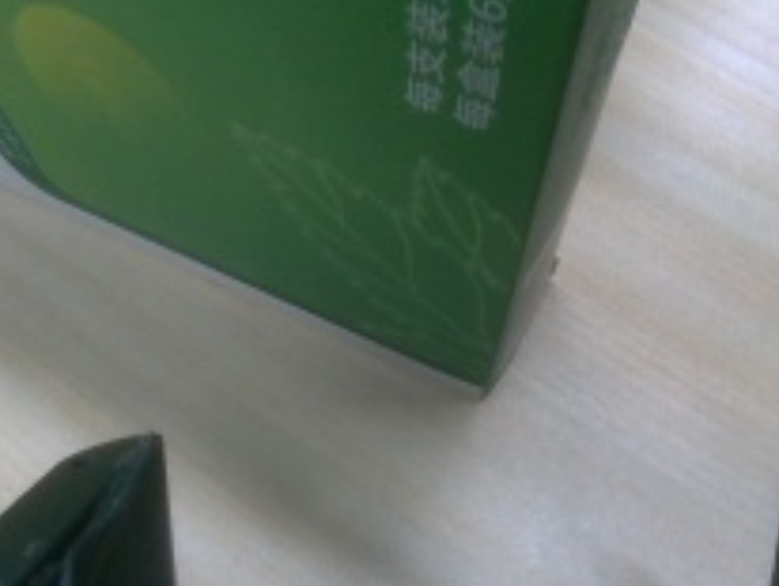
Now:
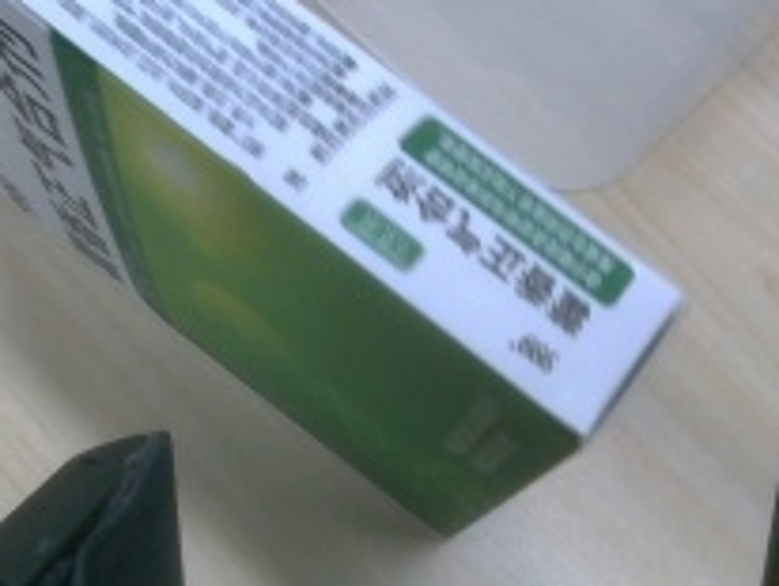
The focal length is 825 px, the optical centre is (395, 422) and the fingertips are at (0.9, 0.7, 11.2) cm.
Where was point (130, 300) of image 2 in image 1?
[9, 185]
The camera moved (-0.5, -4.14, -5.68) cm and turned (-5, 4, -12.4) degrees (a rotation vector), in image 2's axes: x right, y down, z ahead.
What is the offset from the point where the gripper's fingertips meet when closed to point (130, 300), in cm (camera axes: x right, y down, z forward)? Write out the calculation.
Match in image 1: (9, 185)
Lens distortion: small
Without the rotation = (9, 185) rotated by (5, -4, 12.4) degrees = (-5, 5)
Shift in y = 5 - 300 = -295 px
Pixels from centre = 5 - 422 = -417 px
Depth = (focal length · move down - pixels from centre · move ahead) / shift = (825 · (-4.14) - (-417) · (-5.68)) / (-295) = (-3415.5 - 2368.56) / (-295) = -5784.06 / (-295) = 19.6 cm
Right of the camera = (x - centre x) · depth / focal length = (130 - 395) · 19.6 / 825 = -6.3 cm
Down from the camera = (y - centre y) · depth / focal length = (300 - 422) · 19.6 / 825 = -2.9 cm
From the fingertips = (right, down, depth) - fingertips = (-6.3, -2.9, 19.6) - (0.9, 0.7, 11.2) = (-7.2, -3.6, 8.4) cm
Is that point where the fingertips would close? no
